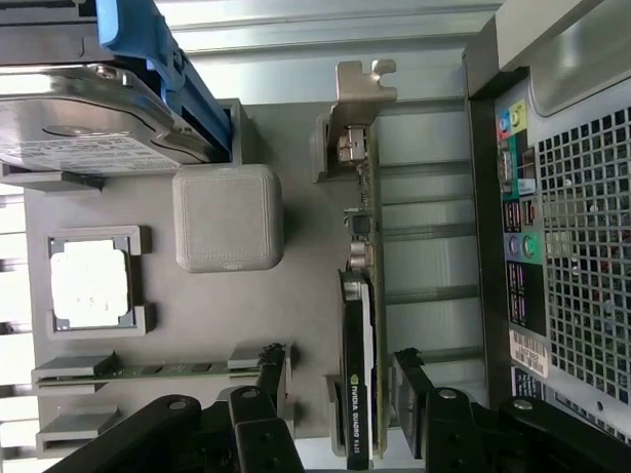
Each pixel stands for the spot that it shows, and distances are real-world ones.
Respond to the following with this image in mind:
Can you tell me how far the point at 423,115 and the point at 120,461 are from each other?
9.35 inches

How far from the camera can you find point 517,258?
0.22 metres

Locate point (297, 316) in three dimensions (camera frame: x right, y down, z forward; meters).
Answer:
(-0.011, 0.050, 0.250)

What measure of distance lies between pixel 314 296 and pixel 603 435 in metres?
0.18

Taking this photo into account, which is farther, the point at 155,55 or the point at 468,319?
the point at 468,319

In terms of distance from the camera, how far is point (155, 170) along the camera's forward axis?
0.23 metres

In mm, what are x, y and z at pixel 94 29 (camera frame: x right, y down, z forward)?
(-53, -50, 98)

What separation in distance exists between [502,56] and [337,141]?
9.2 cm

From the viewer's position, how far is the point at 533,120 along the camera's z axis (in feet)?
0.66

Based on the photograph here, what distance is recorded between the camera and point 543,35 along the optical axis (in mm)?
165

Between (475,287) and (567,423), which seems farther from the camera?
(475,287)

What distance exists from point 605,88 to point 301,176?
0.510ft

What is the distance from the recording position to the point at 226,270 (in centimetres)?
11.0

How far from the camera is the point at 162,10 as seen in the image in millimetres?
254

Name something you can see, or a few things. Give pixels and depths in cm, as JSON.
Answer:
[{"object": "grey moulded holder tray", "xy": [298, 133], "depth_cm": 25.0}]

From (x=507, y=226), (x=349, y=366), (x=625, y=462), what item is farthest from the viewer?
(x=507, y=226)

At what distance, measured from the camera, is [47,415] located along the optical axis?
0.814 ft

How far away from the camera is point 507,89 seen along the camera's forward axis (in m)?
0.22
